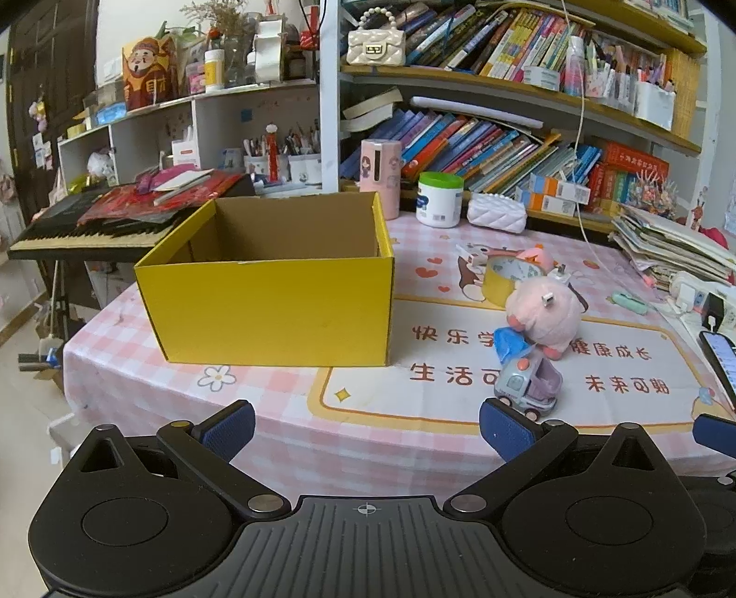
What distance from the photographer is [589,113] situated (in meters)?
0.64

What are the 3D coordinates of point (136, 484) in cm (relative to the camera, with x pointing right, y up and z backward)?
(-5.1, -3.9, -5.5)

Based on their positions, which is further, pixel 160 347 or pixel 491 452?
pixel 160 347

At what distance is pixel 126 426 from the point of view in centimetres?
38.4

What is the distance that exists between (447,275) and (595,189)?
55.3 centimetres

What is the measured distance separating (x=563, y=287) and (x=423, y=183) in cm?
40.7

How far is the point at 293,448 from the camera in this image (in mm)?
294

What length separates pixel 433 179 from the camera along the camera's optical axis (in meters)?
0.64

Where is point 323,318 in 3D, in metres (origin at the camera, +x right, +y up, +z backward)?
(-0.039, -0.017, -0.307)

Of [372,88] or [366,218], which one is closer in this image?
[366,218]

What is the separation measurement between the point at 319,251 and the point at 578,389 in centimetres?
39.5

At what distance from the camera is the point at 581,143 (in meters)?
0.72

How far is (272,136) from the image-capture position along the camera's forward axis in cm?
72.9

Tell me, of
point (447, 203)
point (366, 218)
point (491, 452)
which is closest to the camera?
point (491, 452)

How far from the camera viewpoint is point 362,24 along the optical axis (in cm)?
58.4

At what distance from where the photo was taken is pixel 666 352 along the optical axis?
36.0cm

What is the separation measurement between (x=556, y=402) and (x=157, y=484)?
0.34 m

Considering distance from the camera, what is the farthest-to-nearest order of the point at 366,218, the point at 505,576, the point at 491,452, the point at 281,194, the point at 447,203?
the point at 281,194 → the point at 447,203 → the point at 366,218 → the point at 491,452 → the point at 505,576

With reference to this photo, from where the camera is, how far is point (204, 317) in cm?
30.2

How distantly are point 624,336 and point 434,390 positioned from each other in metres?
0.31

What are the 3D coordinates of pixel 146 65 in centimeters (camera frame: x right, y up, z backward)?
(-63.7, 68.9, -67.5)

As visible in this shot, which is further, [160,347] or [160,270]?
[160,347]

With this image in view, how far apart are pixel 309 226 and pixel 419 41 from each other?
0.54 meters
